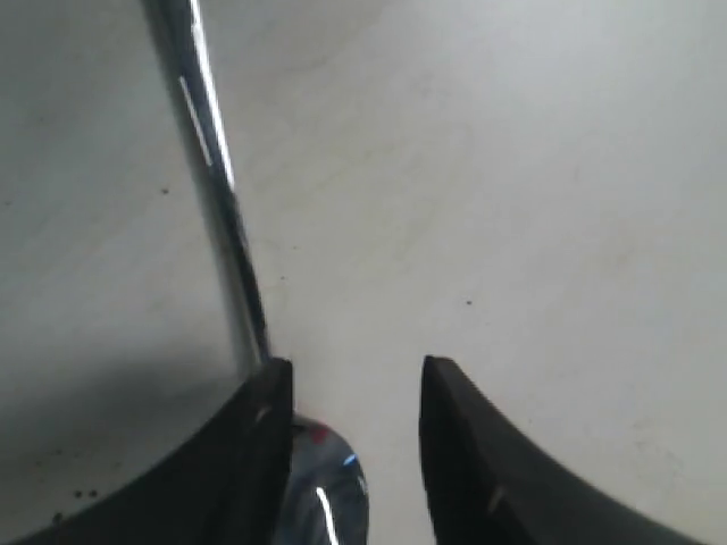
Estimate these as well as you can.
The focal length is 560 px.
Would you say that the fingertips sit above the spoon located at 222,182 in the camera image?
no
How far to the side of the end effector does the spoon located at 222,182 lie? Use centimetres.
left by 3.3 cm
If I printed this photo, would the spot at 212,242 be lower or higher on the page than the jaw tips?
higher
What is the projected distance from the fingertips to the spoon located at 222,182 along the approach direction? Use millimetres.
31 mm
